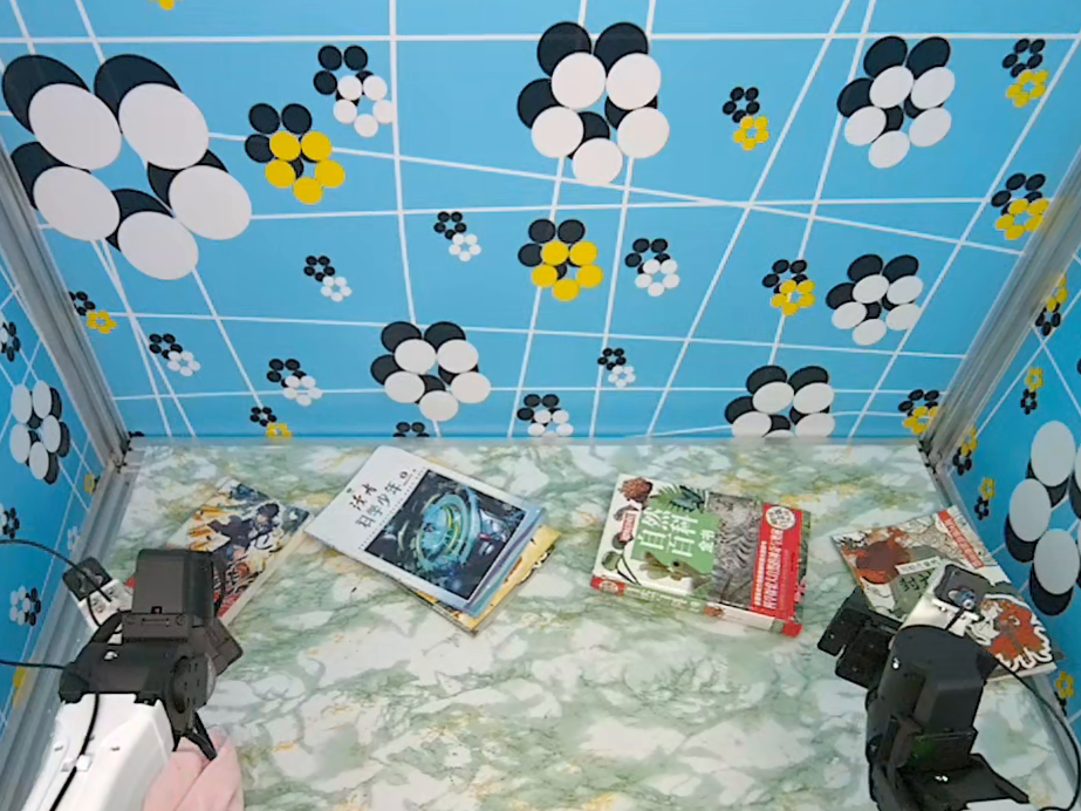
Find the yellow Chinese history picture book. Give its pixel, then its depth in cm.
(471, 620), 102.8 cm
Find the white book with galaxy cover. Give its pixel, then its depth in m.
(452, 538), 1.100 m
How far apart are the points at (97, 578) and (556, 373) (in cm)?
67.6
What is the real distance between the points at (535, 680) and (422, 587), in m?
0.18
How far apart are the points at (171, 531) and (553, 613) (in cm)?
50.6
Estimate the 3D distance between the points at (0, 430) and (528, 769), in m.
0.71
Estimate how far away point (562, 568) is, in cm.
108.6
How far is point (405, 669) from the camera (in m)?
1.00
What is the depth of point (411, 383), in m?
1.19
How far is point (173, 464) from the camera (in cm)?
120.4
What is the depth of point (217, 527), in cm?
111.6
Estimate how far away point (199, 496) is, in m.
1.17
